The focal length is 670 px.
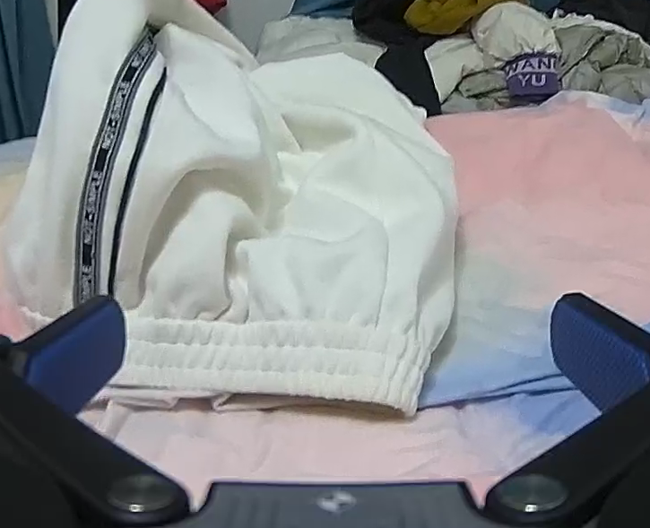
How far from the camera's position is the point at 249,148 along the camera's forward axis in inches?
13.10

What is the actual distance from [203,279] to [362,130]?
139mm

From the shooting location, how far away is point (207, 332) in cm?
31.9

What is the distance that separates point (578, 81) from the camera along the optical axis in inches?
43.94

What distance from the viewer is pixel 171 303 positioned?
0.32 m

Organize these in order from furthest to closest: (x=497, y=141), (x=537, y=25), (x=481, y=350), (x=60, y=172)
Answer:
1. (x=537, y=25)
2. (x=497, y=141)
3. (x=481, y=350)
4. (x=60, y=172)

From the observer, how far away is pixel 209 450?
0.33 metres

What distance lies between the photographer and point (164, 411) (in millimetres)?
339

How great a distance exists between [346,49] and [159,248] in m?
1.07

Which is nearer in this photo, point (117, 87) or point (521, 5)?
point (117, 87)

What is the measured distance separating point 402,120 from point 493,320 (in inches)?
5.66

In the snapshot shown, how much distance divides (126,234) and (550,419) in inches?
9.38

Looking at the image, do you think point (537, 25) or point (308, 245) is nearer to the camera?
point (308, 245)

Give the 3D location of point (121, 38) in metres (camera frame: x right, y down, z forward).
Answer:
(-0.113, -0.120, 0.341)

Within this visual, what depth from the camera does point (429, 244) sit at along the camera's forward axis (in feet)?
1.16

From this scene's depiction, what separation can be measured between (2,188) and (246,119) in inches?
16.13

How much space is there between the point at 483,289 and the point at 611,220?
137 mm

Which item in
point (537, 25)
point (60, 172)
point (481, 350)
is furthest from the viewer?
point (537, 25)

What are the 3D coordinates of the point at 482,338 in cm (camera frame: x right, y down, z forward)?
(9.7, 4.8, 40.8)

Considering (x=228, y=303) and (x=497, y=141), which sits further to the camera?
(x=497, y=141)

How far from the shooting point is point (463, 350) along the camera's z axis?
0.40 meters

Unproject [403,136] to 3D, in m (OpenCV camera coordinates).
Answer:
(0.050, -0.080, 0.415)

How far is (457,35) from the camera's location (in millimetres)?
1228
